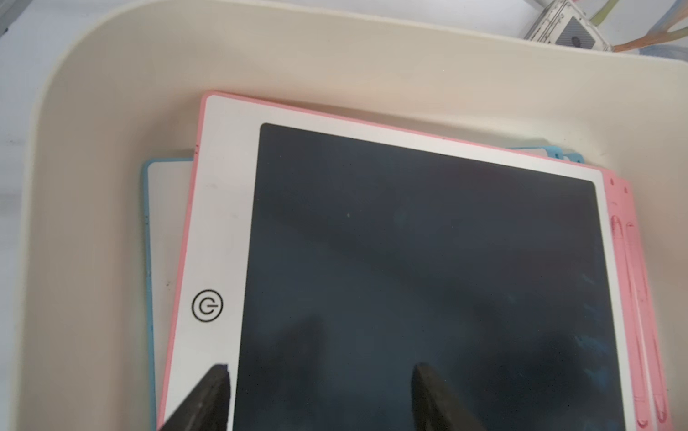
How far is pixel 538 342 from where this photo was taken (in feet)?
0.613

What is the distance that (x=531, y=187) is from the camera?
0.201m

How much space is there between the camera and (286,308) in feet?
0.461

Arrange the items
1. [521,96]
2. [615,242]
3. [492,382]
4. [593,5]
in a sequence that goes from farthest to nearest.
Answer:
[593,5] > [615,242] > [521,96] > [492,382]

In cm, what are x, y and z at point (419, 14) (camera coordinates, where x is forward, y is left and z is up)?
(23.8, -5.7, 14.5)

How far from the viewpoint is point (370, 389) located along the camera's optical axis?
15.0 centimetres

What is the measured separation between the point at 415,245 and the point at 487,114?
105 mm

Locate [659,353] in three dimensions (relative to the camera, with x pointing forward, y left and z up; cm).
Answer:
(21.6, -20.5, -8.4)

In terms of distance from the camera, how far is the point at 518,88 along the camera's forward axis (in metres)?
0.187

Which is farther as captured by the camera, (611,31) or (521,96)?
(611,31)

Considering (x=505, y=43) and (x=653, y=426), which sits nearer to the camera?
(x=505, y=43)

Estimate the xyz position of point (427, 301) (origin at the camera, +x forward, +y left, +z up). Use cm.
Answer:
(16.6, -4.3, -4.2)

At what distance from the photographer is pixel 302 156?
0.499 ft

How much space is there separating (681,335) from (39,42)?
1.412 ft

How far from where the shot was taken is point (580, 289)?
203 mm

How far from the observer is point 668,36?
0.307 m

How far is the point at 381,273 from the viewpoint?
159 millimetres

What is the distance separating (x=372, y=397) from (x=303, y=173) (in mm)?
107

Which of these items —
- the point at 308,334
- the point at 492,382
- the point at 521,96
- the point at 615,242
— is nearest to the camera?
the point at 308,334

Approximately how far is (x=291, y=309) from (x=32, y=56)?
18.0cm

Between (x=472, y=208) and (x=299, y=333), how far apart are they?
118mm

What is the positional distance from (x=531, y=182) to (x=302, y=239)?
0.498 ft

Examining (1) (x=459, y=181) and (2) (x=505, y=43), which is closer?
(2) (x=505, y=43)
